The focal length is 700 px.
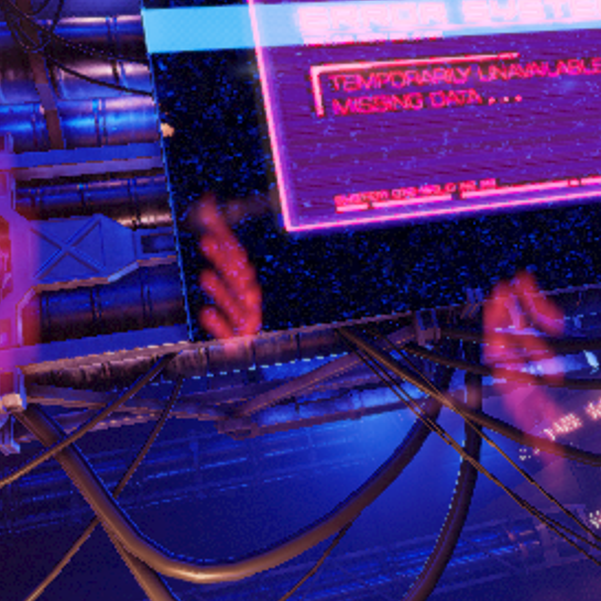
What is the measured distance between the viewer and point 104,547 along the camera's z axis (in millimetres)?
38203

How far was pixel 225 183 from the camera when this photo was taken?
22.8 ft

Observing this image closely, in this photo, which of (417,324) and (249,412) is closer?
(417,324)

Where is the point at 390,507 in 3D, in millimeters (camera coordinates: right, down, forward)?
(5000, 11191, 37352)

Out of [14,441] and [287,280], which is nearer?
[287,280]

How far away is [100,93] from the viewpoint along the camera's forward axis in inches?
334

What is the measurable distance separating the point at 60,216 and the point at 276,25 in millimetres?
3029

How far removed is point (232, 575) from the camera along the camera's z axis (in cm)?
649

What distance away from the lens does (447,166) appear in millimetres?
7276

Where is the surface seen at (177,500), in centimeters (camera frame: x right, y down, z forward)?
(-519, 872, 3080)

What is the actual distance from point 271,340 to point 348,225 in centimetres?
155

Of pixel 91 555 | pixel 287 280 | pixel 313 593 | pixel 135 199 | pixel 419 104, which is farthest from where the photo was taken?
pixel 91 555

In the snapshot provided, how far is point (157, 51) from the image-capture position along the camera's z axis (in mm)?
7060

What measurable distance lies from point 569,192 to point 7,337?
580cm

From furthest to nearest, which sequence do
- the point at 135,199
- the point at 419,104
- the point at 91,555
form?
the point at 91,555, the point at 135,199, the point at 419,104

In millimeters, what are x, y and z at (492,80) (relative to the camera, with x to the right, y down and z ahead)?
(2092, -2361, 7506)

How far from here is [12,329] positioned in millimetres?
6666

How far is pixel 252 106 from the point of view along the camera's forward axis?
7099 millimetres

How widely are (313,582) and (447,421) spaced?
1678 cm

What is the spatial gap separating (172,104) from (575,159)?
14.0 ft

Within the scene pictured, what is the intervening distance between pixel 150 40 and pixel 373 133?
92.3 inches

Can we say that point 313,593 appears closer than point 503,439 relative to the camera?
Yes

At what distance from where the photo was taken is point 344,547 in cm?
4071
